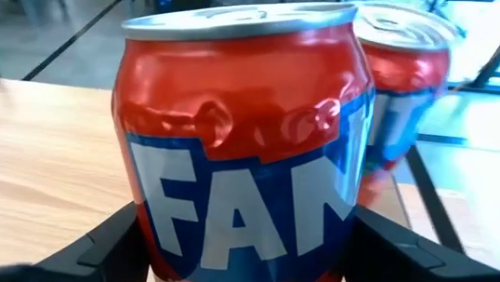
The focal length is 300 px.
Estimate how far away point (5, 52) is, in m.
2.27
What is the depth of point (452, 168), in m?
1.65
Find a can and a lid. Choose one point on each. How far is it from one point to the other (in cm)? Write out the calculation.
Can: at (243, 99), depth ≈ 6.0 cm
Lid: at (256, 20), depth ≈ 5.9 cm
Gap in the image plane ≈ 1.5 cm
Depth gap = 6.0 - 5.9 = 0.1 cm
Distance = sqrt(gap in the image plane^2 + depth gap^2) = sqrt(1.5^2 + 0.1^2) = 1.5 cm
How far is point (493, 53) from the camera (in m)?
2.08
